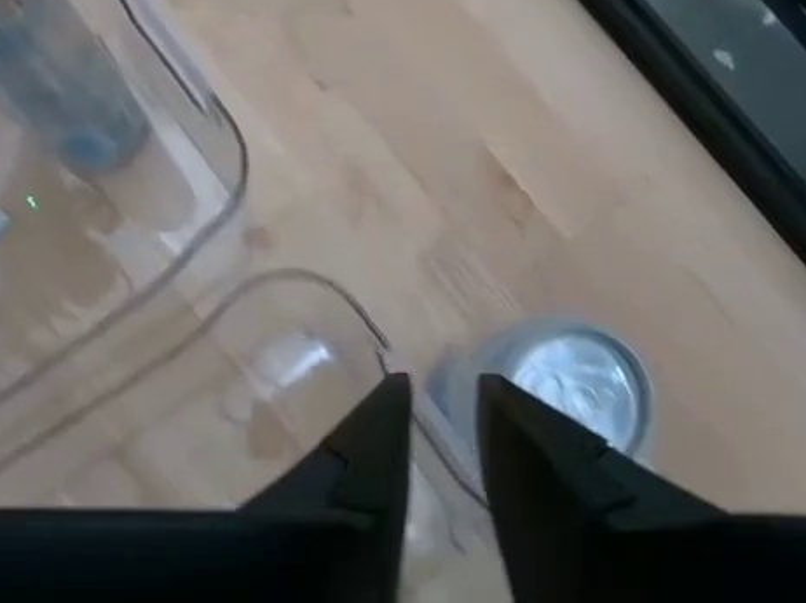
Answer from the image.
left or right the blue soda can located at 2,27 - left
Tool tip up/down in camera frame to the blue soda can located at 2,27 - up
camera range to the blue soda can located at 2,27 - 188 mm
